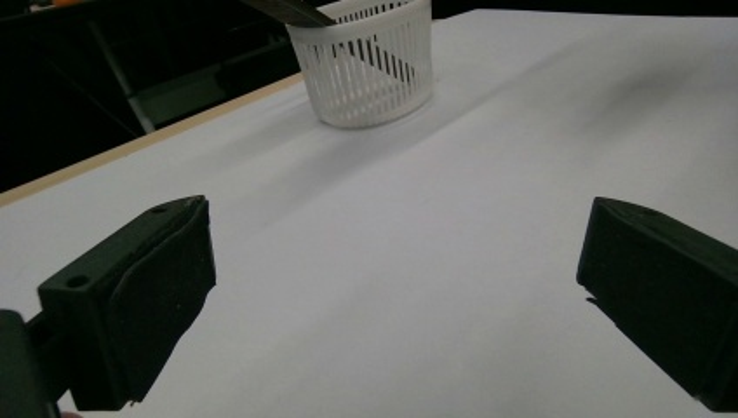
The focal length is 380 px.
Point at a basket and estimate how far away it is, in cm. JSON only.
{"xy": [362, 56], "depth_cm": 31.6}
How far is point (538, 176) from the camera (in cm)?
26.2
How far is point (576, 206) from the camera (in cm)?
23.4
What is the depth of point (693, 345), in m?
0.064
